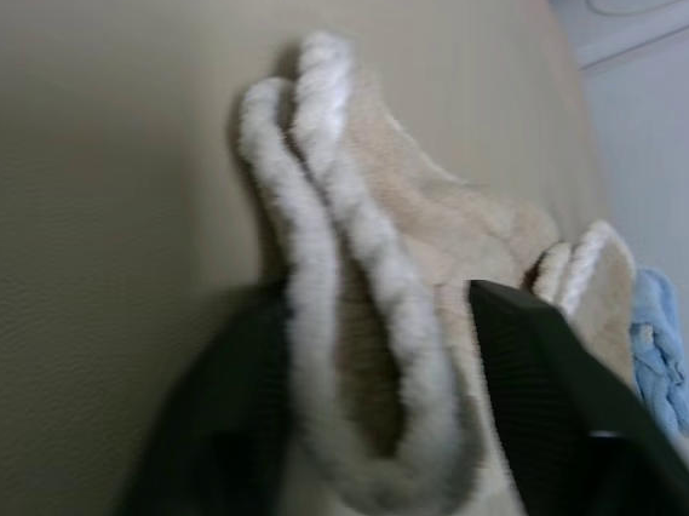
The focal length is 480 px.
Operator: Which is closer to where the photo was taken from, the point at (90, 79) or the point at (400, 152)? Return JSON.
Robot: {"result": "point at (90, 79)"}
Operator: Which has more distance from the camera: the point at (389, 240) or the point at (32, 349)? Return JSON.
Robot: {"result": "point at (389, 240)"}
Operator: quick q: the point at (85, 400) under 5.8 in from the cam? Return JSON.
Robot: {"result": true}
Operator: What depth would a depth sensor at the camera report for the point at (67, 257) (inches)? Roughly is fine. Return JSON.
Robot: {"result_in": 3}
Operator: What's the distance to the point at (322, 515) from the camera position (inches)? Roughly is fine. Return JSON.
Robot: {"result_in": 3}
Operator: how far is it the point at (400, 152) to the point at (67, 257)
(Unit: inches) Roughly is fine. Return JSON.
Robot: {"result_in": 4}
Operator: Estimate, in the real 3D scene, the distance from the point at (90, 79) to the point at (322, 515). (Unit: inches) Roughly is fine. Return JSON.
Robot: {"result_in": 3}
